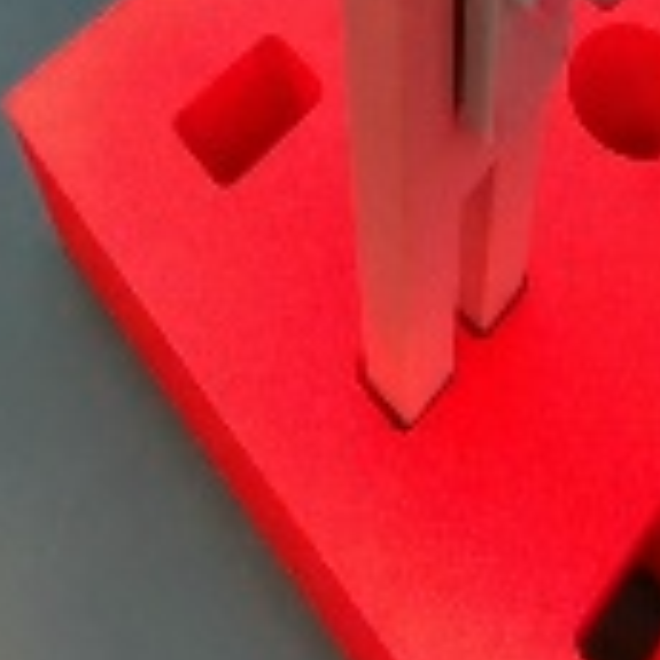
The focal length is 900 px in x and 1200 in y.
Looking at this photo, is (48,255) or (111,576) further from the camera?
(48,255)

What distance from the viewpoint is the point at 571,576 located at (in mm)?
182

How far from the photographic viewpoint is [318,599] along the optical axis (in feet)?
0.71

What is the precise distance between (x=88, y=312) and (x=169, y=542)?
0.06 metres

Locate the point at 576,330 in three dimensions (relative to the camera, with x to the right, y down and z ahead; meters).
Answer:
(0.057, 0.000, 0.202)

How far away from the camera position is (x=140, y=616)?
0.775ft

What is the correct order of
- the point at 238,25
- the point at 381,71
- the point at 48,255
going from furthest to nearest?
the point at 48,255 > the point at 238,25 > the point at 381,71

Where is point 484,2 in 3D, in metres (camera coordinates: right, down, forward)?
(0.022, -0.034, 0.121)

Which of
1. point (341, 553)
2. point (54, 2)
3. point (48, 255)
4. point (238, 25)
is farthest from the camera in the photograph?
point (54, 2)

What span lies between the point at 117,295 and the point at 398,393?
87mm

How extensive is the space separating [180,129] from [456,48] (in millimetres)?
118

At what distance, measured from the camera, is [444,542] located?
0.612ft

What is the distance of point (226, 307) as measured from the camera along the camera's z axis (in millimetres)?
211

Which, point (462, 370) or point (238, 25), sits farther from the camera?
point (238, 25)

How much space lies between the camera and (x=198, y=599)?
237mm

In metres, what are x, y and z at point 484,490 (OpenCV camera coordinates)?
(0.033, 0.025, 0.190)

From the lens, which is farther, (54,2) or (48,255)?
(54,2)

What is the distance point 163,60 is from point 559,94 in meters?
0.10

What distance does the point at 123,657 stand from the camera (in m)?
0.23

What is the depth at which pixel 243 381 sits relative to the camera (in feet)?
0.67

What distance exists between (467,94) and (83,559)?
0.15m

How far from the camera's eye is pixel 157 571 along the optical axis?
0.24m

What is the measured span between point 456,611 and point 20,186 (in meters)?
0.18
